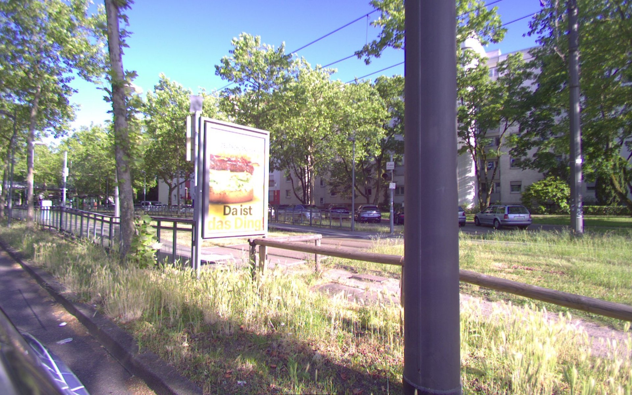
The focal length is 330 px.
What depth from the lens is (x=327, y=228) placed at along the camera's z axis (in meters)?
17.8

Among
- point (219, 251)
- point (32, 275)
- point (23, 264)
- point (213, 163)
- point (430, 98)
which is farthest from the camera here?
point (219, 251)

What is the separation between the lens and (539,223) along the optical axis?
2282 cm

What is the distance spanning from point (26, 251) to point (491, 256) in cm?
1200

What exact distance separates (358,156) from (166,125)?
58.1 ft

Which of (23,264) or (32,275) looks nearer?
(32,275)

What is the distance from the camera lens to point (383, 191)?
43.8m

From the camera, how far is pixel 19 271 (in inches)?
283

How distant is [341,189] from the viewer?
5189 centimetres

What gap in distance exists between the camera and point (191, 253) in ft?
29.9

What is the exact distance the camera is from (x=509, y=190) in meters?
38.2

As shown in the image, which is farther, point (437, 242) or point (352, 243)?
point (352, 243)

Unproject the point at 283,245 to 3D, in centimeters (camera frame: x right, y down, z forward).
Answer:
(-93, 161, 1107)

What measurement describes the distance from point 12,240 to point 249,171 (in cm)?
1036

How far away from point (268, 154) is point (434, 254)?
4.95m

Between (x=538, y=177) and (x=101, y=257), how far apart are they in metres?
41.9

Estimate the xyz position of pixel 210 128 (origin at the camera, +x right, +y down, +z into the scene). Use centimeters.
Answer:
(-167, -110, 546)

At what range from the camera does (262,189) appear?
6214mm

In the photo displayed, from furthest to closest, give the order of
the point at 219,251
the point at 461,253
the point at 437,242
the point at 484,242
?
the point at 437,242 > the point at 484,242 > the point at 219,251 > the point at 461,253

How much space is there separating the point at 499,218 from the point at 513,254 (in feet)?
39.9

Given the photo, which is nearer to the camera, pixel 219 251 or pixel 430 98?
pixel 430 98

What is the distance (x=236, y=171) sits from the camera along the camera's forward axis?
19.2 ft

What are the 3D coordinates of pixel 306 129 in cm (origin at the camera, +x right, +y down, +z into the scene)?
(-36, -533, 2701)
